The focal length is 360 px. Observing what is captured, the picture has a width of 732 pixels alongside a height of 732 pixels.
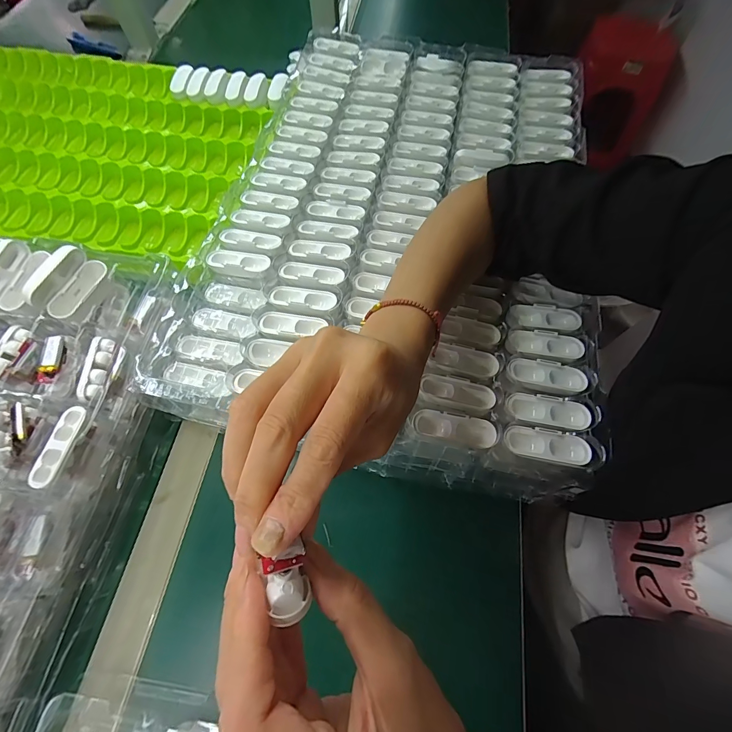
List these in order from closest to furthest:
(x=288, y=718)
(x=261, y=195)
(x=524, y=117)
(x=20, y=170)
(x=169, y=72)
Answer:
(x=288, y=718), (x=261, y=195), (x=524, y=117), (x=20, y=170), (x=169, y=72)

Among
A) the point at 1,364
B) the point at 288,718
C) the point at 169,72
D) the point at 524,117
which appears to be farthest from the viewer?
the point at 169,72

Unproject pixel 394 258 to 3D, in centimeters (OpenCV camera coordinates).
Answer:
(2.9, -11.0, 36.7)

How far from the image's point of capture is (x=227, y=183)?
19.53 inches

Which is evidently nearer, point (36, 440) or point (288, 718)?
point (288, 718)

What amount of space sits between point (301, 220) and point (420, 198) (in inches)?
5.40

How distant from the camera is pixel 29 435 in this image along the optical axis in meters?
0.292

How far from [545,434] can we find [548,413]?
22 millimetres

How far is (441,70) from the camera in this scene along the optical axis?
50.1 cm

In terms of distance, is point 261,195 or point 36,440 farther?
point 261,195

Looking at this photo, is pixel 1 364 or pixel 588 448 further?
pixel 1 364

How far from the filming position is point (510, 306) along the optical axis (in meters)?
0.346

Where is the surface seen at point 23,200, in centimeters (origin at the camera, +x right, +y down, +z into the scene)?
(-45.2, -21.8, 47.4)

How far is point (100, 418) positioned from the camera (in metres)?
0.319

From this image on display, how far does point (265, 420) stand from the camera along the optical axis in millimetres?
144

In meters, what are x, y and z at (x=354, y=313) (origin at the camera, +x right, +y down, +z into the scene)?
(-0.011, -0.049, 0.336)

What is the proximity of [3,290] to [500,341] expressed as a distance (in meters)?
0.458

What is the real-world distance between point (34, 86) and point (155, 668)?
32.26 inches

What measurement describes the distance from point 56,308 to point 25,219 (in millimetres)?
263

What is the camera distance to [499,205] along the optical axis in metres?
0.297

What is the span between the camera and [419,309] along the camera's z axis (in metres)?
0.240

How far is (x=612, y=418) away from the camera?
28.4 cm

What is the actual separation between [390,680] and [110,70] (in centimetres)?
88.3
